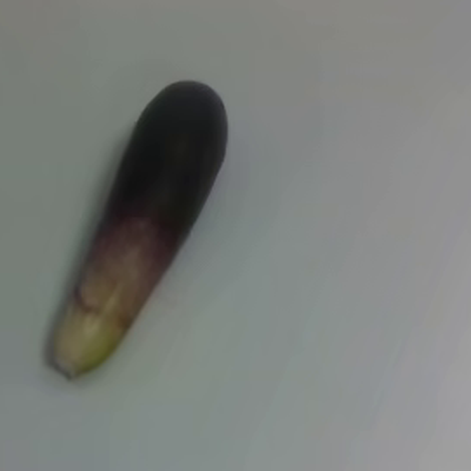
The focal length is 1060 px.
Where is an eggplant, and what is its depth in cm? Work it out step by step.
Position in the image: (172, 160)
Edges: (100, 216), (178, 247)
Size in pixels = sqrt((178 - 100)^2 + (247 - 216)^2) = 84 px
Physical size ≈ 3.5 cm
Distance = focal length * physical size / size in pixels = 1060 * 3.5 / 84 = 44.2 cm
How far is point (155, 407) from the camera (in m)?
0.421
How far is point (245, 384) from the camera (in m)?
0.425
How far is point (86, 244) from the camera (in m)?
0.473
